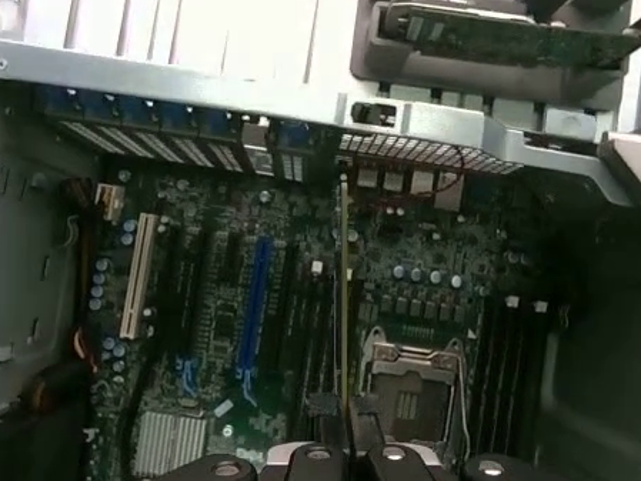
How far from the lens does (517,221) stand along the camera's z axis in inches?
15.90

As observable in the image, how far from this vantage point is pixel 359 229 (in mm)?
399

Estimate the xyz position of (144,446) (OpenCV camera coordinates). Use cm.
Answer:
(-12.0, 14.0, 38.0)

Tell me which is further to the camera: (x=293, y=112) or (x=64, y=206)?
(x=64, y=206)

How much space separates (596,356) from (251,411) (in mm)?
225

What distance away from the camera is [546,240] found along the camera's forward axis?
403 mm

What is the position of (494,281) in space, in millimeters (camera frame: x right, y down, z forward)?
(123, 29, 399)

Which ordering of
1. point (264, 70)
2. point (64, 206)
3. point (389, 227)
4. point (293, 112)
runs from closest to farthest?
point (293, 112)
point (64, 206)
point (389, 227)
point (264, 70)

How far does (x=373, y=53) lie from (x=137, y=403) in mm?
292

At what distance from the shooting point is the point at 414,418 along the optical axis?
1.279 feet

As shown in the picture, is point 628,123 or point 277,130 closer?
point 277,130

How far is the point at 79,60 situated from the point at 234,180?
163 mm

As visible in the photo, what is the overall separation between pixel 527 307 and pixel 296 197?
7.08 inches

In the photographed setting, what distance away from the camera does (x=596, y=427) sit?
319 mm

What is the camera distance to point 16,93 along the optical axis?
271mm

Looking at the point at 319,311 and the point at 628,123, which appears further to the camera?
the point at 628,123

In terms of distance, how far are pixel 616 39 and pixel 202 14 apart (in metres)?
0.286

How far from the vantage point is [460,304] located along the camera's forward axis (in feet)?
1.304

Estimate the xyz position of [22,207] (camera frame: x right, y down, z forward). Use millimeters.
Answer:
(-158, -17, 295)

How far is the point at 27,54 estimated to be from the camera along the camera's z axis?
0.246m

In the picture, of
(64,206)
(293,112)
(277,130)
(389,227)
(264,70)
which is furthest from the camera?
(264,70)

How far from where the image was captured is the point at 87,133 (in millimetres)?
324

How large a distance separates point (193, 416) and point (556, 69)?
0.364 meters
